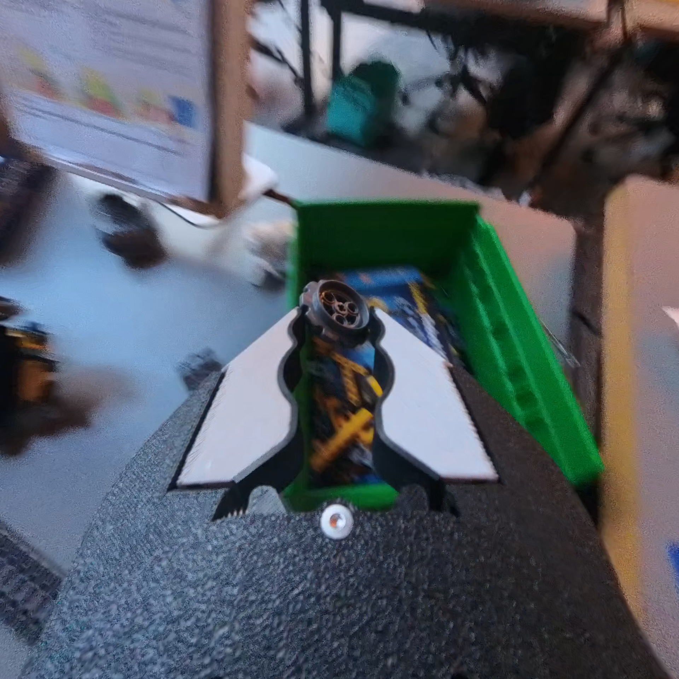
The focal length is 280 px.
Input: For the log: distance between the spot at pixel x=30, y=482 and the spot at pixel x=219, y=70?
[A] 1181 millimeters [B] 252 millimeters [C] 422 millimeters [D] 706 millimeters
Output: C
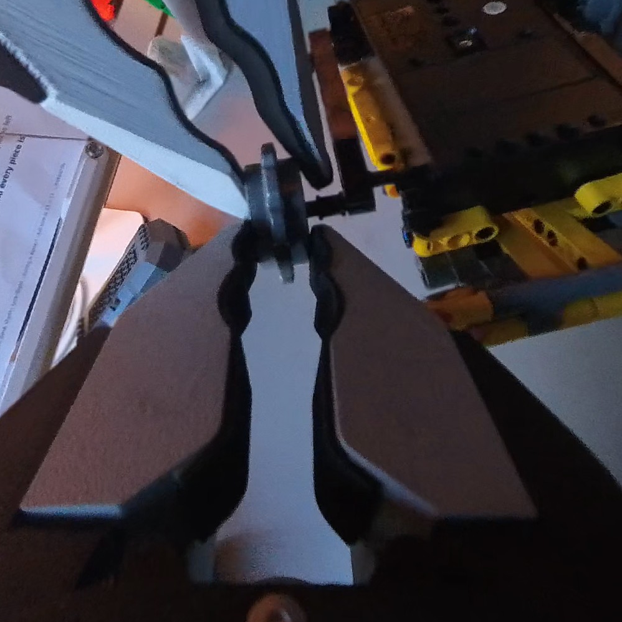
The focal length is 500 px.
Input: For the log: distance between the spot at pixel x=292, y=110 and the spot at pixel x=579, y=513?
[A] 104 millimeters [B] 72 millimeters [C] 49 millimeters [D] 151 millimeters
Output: A
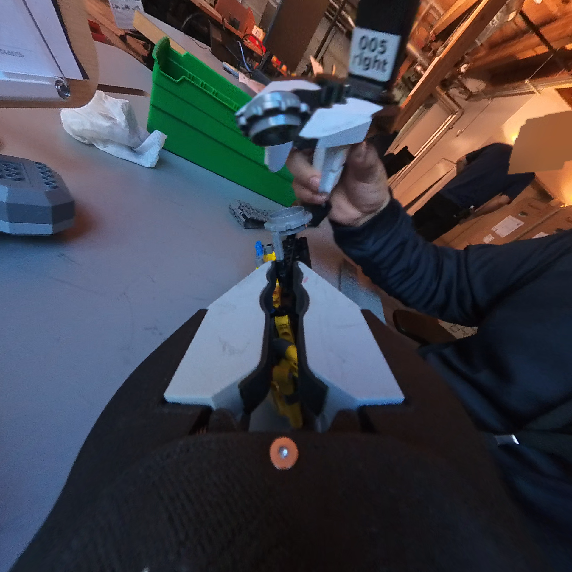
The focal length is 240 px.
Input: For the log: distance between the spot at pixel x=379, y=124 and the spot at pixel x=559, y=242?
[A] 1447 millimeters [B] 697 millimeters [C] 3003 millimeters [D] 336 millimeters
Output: D
